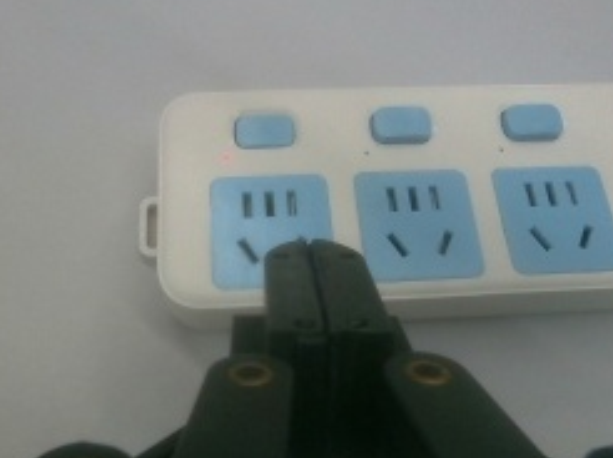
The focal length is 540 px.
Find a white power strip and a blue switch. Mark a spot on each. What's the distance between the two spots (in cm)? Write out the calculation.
White power strip: at (512, 195), depth ≈ 16.0 cm
Blue switch: at (532, 120), depth ≈ 16.7 cm
Difference across the image ≈ 2.6 cm
Depth difference = 16.7 - 16.0 = 0.7 cm
Total distance = √(difference across the image² + depth difference²) = √(2.6² + 0.7²) = 2.7 cm
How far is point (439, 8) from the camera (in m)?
0.23
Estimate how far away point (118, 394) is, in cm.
16.5
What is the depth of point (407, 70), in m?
0.21
